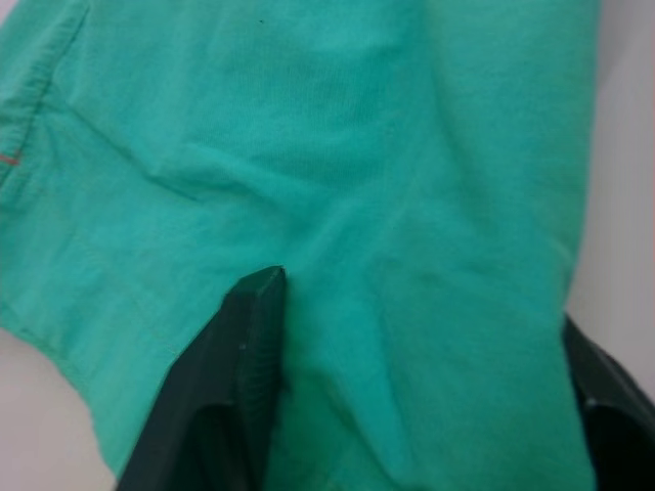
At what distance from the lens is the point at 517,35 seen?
70 mm

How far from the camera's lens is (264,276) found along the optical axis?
0.085 meters

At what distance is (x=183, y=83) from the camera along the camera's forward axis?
0.352 feet

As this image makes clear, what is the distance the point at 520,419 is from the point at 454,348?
0.014m

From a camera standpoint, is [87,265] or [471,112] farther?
[87,265]

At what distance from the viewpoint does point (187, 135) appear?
0.105 m

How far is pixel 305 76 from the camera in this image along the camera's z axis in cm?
9.6

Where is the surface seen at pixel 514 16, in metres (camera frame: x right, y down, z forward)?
(0.033, -0.041, 0.071)

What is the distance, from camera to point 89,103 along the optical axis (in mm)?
114

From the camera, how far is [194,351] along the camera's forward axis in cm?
6.9

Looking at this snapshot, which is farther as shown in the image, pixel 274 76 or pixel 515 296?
pixel 274 76

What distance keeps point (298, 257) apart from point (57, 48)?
0.320 feet

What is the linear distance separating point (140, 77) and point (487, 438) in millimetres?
120

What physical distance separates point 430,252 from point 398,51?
0.047 m

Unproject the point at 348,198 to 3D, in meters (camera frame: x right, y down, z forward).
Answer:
(0.005, -0.011, 0.093)

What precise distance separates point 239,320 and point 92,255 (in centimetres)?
6.2

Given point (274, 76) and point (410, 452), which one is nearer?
point (410, 452)

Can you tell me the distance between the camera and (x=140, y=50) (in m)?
0.113

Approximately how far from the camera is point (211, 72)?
0.105 m

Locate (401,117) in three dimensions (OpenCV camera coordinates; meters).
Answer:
(0.016, -0.028, 0.089)
